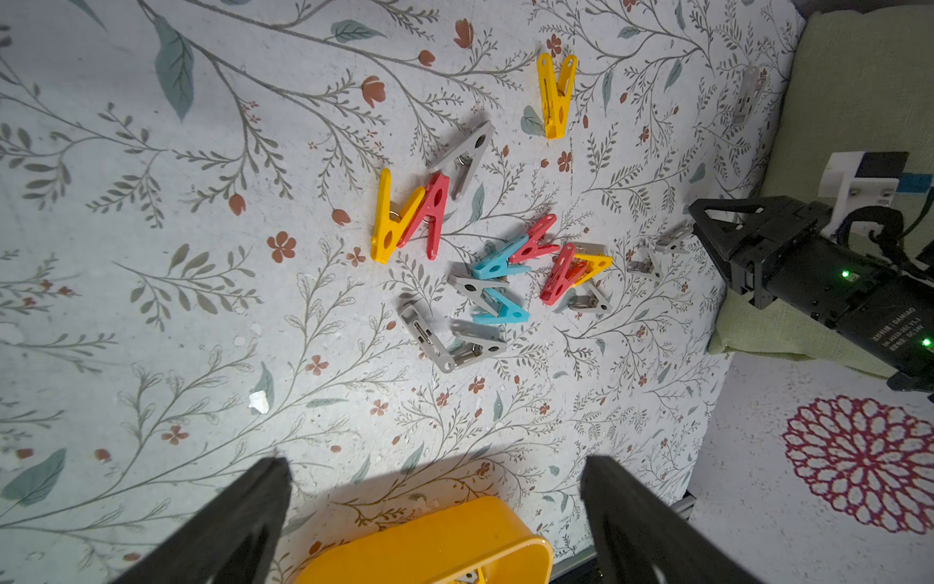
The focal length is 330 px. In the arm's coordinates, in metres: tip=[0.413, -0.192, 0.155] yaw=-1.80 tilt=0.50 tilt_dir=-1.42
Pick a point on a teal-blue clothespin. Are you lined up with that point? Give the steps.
Teal-blue clothespin: at (494, 266)
Spot straight below the gripper: (343, 308)
Offset right in the image ≈ 0.120 m
Offset up in the image ≈ 0.017 m
Image right, in the arm's axes = (cos(yaw), sin(yaw)) = (cos(-1.80), sin(-1.80)) = (-0.227, -0.974)
Image up, in the arm's axes = (-sin(yaw), cos(yaw)) = (0.974, -0.227)
Move = offset right · image right + offset up · image up = 0.120 · (-0.227, -0.974) + 0.017 · (0.974, -0.227) = (-0.011, -0.121) m
Target = tip + move = (0.413, -0.192) + (-0.011, -0.121) = (0.402, -0.313) m
Length of the move = √((-0.011)² + (-0.121)²) = 0.121 m
Lined up (within 0.02 m)? 0.121 ≥ 0.02, so no
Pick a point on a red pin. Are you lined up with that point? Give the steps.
Red pin: at (436, 197)
Spot straight below the gripper: (343, 308)
Offset right in the image ≈ 0.068 m
Offset up in the image ≈ 0.068 m
Image right, in the arm's axes = (cos(yaw), sin(yaw)) = (cos(-1.80), sin(-1.80)) = (-0.227, -0.974)
Image up, in the arm's axes = (-sin(yaw), cos(yaw)) = (0.974, -0.227)
Move = offset right · image right + offset up · image up = 0.068 · (-0.227, -0.974) + 0.068 · (0.974, -0.227) = (0.051, -0.082) m
Target = tip + move = (0.413, -0.192) + (0.051, -0.082) = (0.464, -0.274) m
Length of the move = √(0.051² + (-0.082)²) = 0.097 m
Lined up (within 0.02 m)? 0.097 ≥ 0.02, so no
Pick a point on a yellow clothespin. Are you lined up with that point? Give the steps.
Yellow clothespin: at (556, 94)
Spot straight below the gripper: (343, 308)
Offset right in the image ≈ 0.168 m
Offset up in the image ≈ 0.139 m
Image right, in the arm's axes = (cos(yaw), sin(yaw)) = (cos(-1.80), sin(-1.80)) = (-0.227, -0.974)
Image up, in the arm's axes = (-sin(yaw), cos(yaw)) = (0.974, -0.227)
Move = offset right · image right + offset up · image up = 0.168 · (-0.227, -0.974) + 0.139 · (0.974, -0.227) = (0.097, -0.195) m
Target = tip + move = (0.413, -0.192) + (0.097, -0.195) = (0.510, -0.387) m
Length of the move = √(0.097² + (-0.195)²) = 0.218 m
Lined up (within 0.02 m)? 0.218 ≥ 0.02, so no
